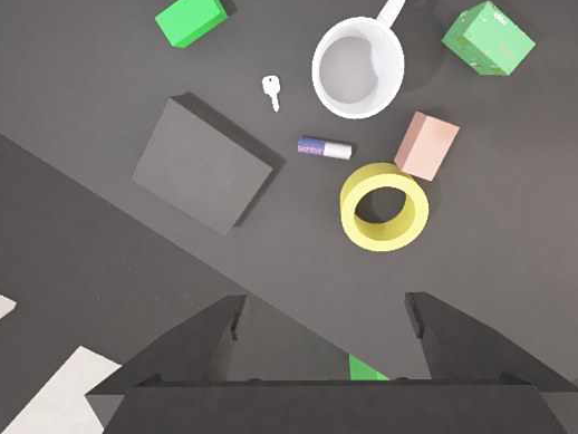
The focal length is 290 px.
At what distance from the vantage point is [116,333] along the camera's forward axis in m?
1.86

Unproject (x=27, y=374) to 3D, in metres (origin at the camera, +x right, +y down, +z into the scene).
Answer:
(-1.719, 1.040, 2.132)

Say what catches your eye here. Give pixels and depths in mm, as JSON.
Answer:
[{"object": "battery", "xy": [324, 148], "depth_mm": 352}, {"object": "box", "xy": [201, 165], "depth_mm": 370}, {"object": "mug", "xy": [360, 64], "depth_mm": 318}, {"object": "block", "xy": [424, 145], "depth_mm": 311}, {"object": "key", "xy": [272, 88], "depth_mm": 343}]

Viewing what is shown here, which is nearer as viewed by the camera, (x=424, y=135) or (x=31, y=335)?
(x=424, y=135)

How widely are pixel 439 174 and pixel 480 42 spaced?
6.22 inches

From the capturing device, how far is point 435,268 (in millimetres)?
431

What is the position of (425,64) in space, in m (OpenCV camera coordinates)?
(0.155, -0.173, 0.312)

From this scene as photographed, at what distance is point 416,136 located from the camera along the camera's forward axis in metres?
0.31

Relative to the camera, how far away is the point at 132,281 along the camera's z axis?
5.435 ft

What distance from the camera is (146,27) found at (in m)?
0.34

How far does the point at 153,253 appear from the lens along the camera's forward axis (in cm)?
155.4

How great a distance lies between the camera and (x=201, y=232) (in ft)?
1.48

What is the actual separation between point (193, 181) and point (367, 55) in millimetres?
256

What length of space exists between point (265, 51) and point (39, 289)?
2.04 meters

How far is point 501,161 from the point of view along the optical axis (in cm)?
34.8

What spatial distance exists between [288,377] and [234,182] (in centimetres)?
185.3
